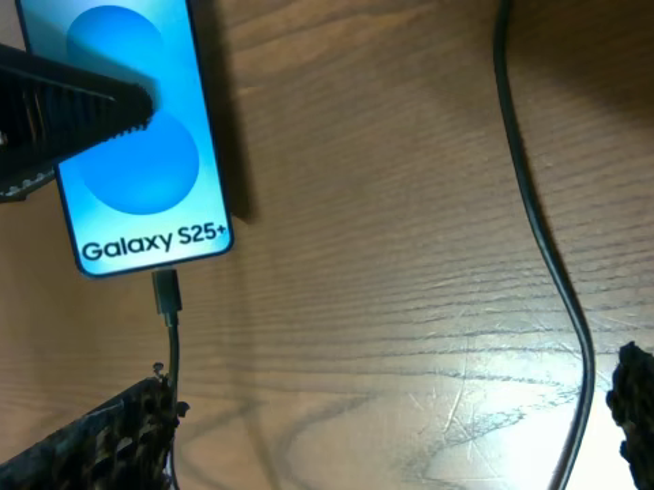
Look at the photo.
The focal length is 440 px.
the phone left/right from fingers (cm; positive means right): -11.5
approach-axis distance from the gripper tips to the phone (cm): 13.4
